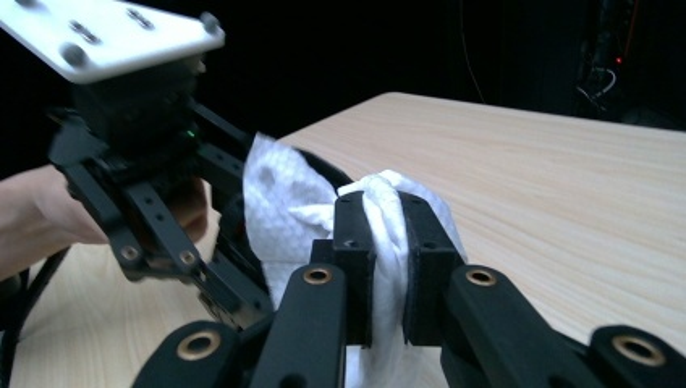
- So how much further back is the surface at <526, 102> than the surface at <292, 204>, then? Reply in plain English.
- Compared with the surface at <292, 204>, the surface at <526, 102> is farther from the lens by 1401 millimetres.
- camera to the surface at <618, 159> distance pls
Reply in plain English.
- The distance between the lens and the surface at <618, 159> is 342 millimetres.
- Camera distance of the surface at <309, 230>? Reply in plain English.
- The distance from the camera to the surface at <309, 230> is 105 millimetres.
- Who is nearer to the camera, the surface at <570, 70> or the surface at <78, 227>? Reply in plain English.
- Weighing the surface at <570, 70> against the surface at <78, 227> for camera distance, the nearer is the surface at <78, 227>.
- From this vantage point, how far off is the surface at <29, 325>? Reply in plain English.
- Seen from the camera, the surface at <29, 325> lies at a depth of 307 millimetres.
- what is distance between the surface at <570, 70> and the surface at <309, 230>
Reply in plain English.
- Measured in 3D, the distance from the surface at <570, 70> to the surface at <309, 230> is 1711 millimetres.
- what's the real distance the surface at <618, 159> to the surface at <78, 227>
Reply in plain English.
- The distance of the surface at <618, 159> from the surface at <78, 227> is about 447 millimetres.
